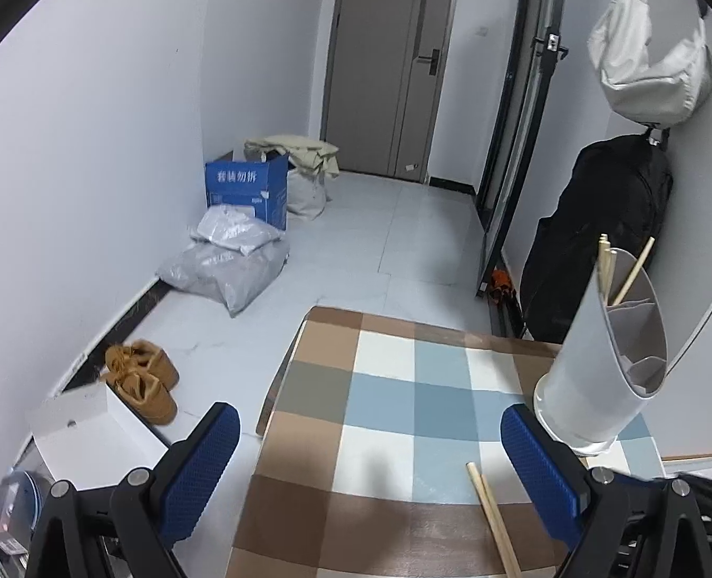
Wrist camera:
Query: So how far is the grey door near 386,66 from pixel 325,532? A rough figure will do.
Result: Straight line: 8 ft.
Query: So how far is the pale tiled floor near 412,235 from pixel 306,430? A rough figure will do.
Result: Straight line: 5 ft.
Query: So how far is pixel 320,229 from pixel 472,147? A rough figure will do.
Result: Straight line: 5 ft.
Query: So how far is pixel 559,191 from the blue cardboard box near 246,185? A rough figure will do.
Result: Straight line: 4 ft.
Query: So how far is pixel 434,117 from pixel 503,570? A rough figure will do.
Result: Straight line: 8 ft.
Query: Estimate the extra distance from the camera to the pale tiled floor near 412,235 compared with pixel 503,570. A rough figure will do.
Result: 5 ft more distance.
